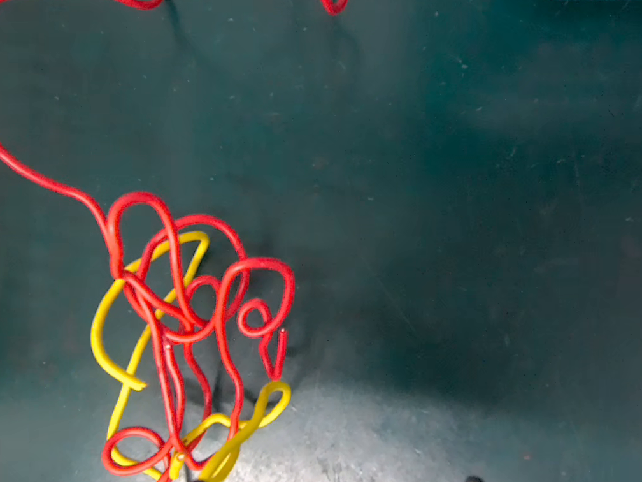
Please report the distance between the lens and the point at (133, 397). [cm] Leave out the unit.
16.7
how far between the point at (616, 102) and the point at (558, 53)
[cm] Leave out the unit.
2.5
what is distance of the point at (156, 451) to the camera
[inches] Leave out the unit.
6.5
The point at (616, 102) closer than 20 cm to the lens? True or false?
true
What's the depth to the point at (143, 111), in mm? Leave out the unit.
174
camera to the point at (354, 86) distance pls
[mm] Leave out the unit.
160
